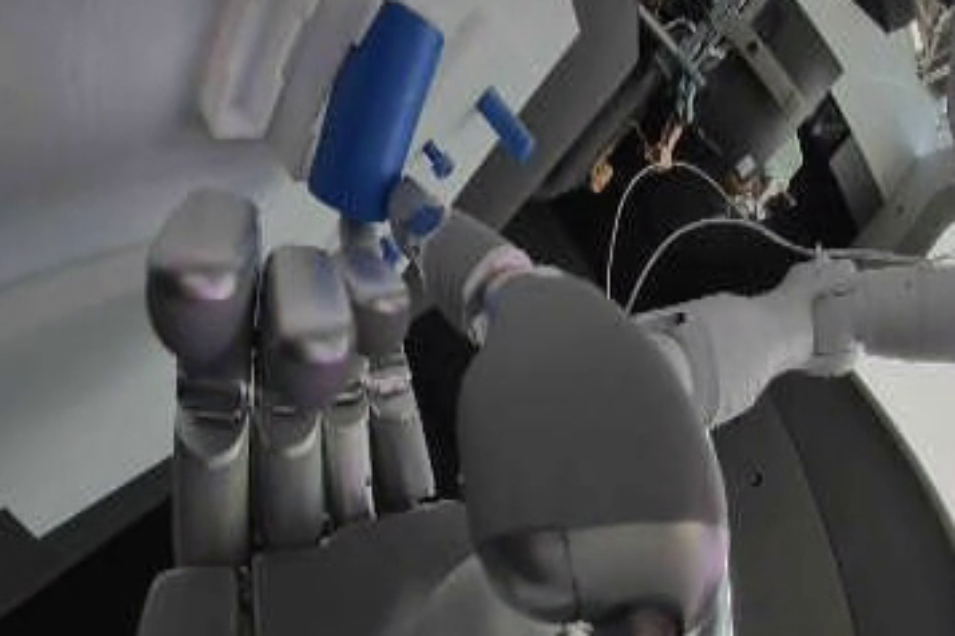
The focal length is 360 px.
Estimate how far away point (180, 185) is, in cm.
11.0
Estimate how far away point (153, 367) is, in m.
0.164
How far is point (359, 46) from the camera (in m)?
0.106
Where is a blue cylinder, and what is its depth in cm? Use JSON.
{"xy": [383, 84], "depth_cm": 10.9}
